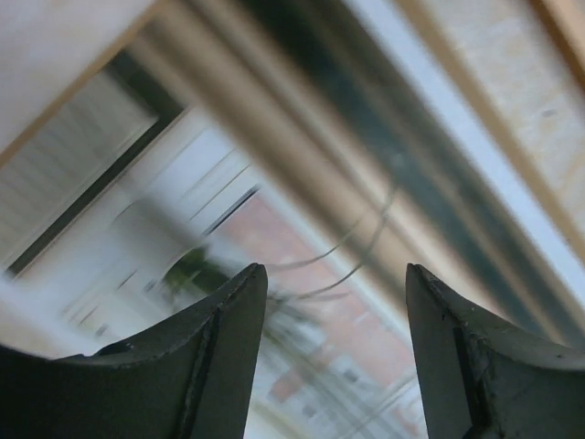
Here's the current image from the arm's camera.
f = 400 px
> i need the depth for point (x=431, y=65)
[mm] A rough figure will do.
~233 mm
> Of point (x=301, y=29) and point (x=228, y=259), which lies nearer to the camera?
point (x=301, y=29)
> dist point (x=252, y=197) to point (x=84, y=129), in mm? A rough figure will do.
~106 mm
